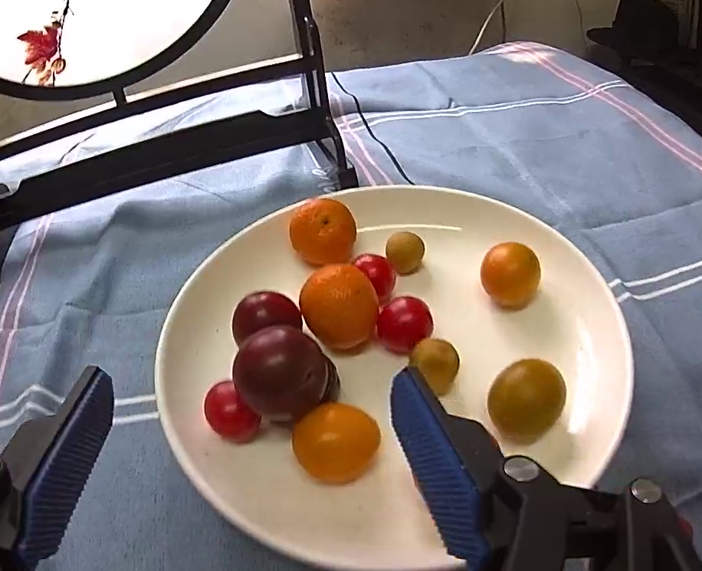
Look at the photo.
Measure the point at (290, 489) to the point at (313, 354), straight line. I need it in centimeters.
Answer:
~6.5 centimeters
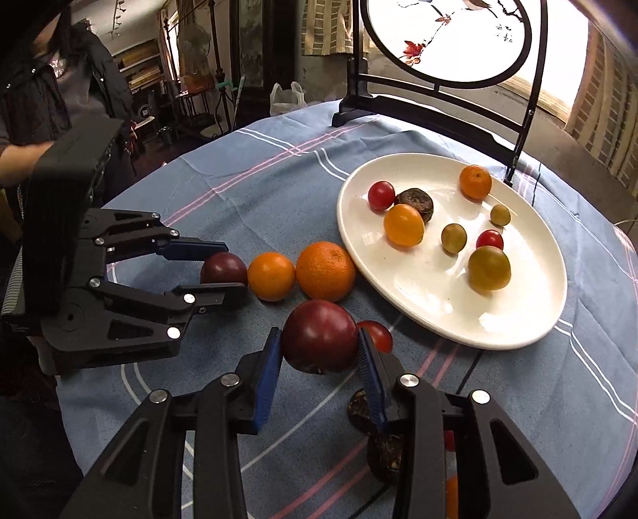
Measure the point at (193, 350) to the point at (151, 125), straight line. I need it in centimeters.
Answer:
~403.7 centimeters
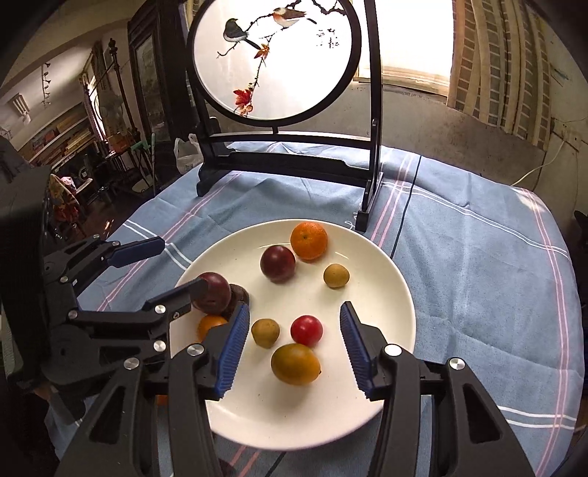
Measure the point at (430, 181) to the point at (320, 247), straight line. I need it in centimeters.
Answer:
~30.1 centimeters
